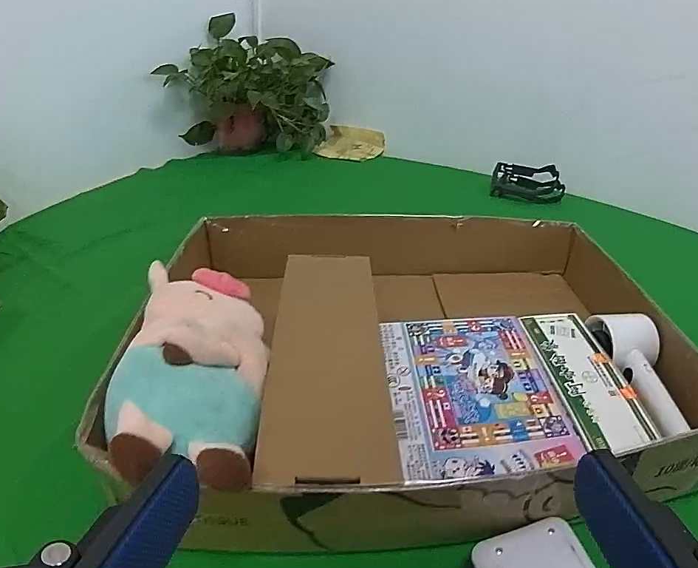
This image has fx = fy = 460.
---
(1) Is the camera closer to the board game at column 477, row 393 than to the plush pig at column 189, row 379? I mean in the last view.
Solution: No
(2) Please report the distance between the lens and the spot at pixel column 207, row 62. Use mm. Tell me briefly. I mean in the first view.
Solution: I'd say 1130 mm.
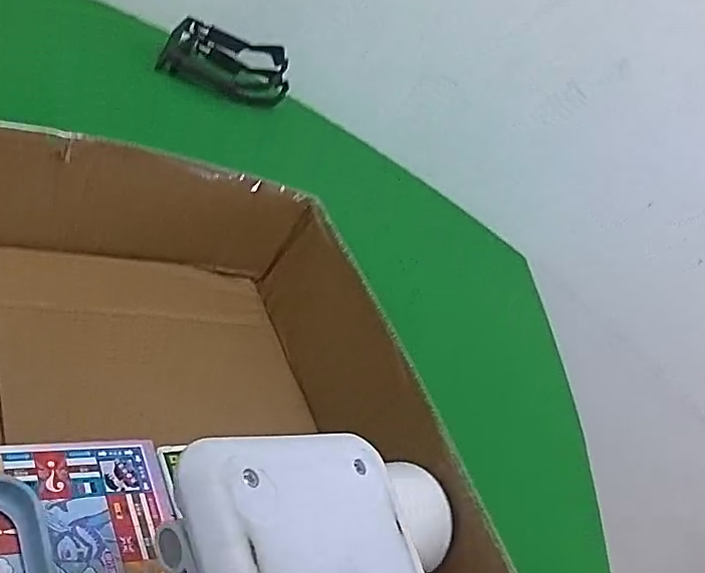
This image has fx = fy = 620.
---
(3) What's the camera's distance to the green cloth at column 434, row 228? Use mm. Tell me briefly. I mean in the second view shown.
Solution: Around 839 mm.
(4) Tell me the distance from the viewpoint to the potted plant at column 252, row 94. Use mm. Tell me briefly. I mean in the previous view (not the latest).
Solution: Maybe 1146 mm.
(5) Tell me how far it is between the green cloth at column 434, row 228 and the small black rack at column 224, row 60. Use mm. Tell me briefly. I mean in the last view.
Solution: I get 363 mm.
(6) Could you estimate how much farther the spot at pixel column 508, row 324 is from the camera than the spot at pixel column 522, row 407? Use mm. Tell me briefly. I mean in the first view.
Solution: Roughly 96 mm farther from the camera.
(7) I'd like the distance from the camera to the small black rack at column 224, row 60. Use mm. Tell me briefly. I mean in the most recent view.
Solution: 797 mm, roughly.
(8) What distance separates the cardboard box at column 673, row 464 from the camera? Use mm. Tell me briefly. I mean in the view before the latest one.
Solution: The depth is 240 mm.
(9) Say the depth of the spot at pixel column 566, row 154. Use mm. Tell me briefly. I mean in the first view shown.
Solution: I'd estimate 996 mm.
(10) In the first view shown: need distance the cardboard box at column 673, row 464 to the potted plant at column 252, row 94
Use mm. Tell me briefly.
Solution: Looks like 1214 mm.
